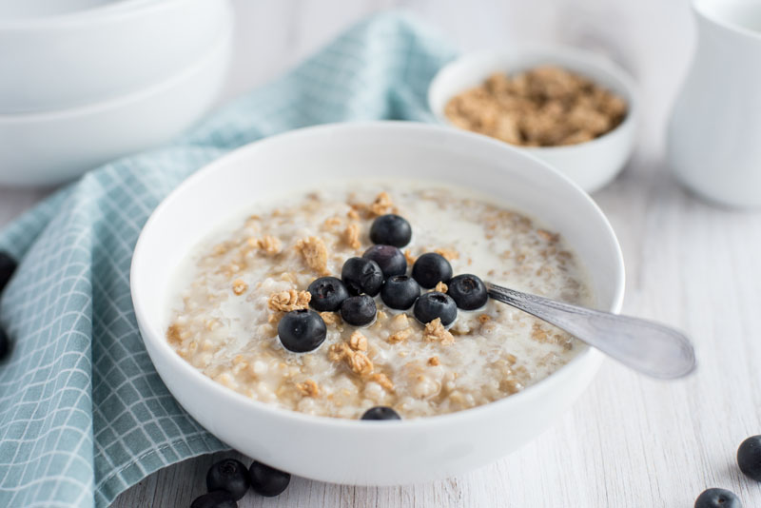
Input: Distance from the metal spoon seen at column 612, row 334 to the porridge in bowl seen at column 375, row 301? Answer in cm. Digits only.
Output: 8.1
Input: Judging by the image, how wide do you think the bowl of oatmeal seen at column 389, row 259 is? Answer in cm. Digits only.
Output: 16.0
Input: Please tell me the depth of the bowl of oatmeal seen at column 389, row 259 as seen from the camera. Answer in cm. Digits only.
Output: 38.6
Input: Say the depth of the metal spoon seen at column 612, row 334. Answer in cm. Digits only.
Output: 34.8
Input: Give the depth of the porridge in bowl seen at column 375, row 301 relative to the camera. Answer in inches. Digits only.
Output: 15.2
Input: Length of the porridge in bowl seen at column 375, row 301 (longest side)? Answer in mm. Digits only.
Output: 137
